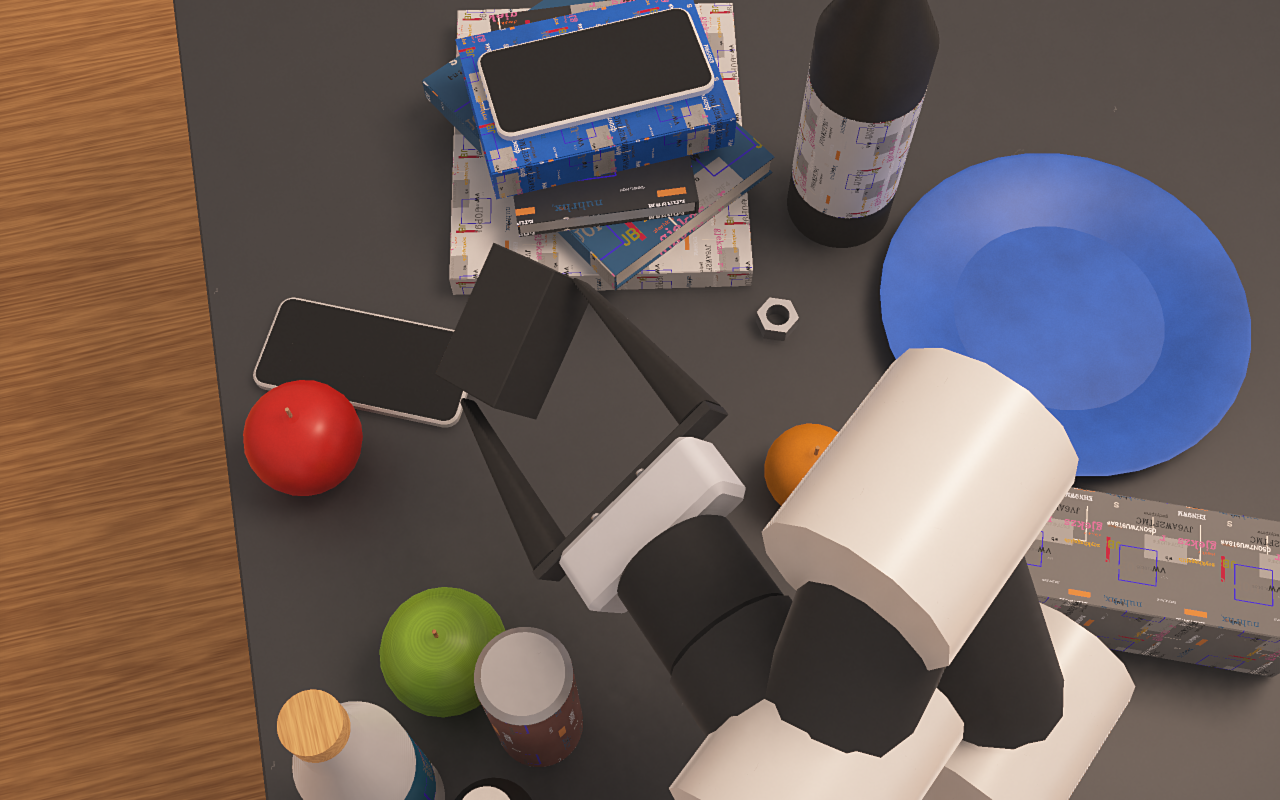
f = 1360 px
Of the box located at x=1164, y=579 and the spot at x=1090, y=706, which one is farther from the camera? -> box located at x=1164, y=579
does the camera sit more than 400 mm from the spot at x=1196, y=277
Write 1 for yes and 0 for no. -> 1
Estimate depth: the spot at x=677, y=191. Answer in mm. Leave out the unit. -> 937
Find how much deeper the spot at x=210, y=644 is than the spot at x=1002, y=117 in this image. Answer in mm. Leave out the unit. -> 470
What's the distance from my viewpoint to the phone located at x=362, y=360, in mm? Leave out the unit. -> 940
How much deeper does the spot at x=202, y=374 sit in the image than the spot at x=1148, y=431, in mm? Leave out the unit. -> 734
